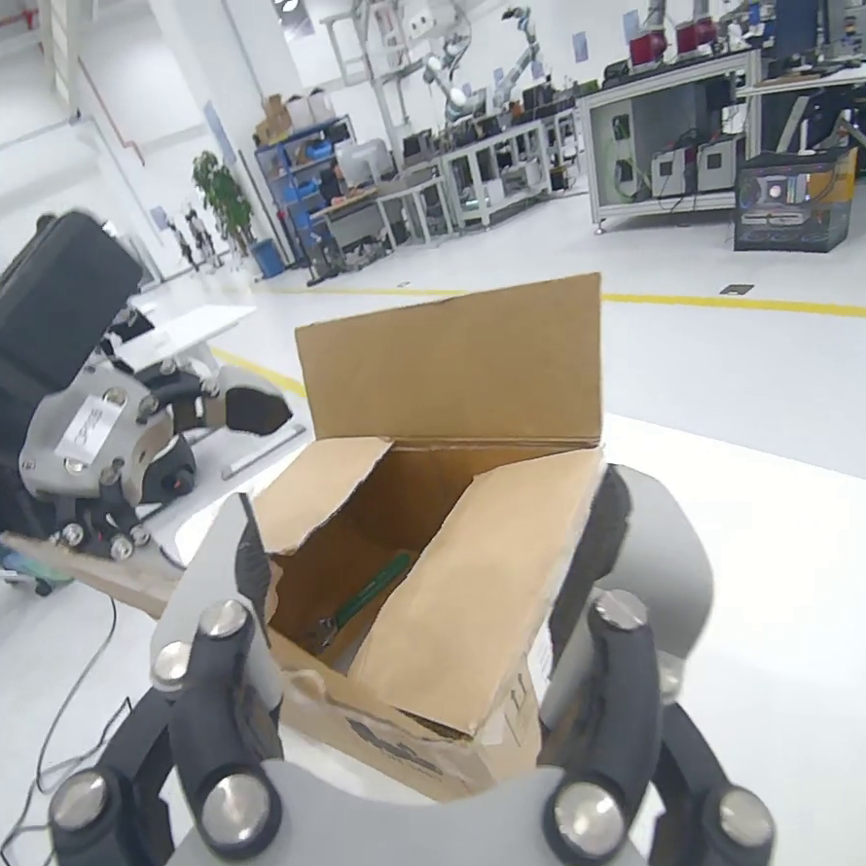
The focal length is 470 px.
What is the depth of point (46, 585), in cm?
210.5
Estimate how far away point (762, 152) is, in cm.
213.5
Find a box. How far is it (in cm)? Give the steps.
Position in the image: (793, 201)
Opposite edges: (736, 198), (850, 200)
Span in pixels = √((850 − 736)² + (200 − 198)²) = 114 px
Physical span ≈ 50.6 cm
Depth = focal length × physical span ÷ span in pixels = 470 × 50.6 ÷ 114 = 208.6 cm
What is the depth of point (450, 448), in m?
0.403
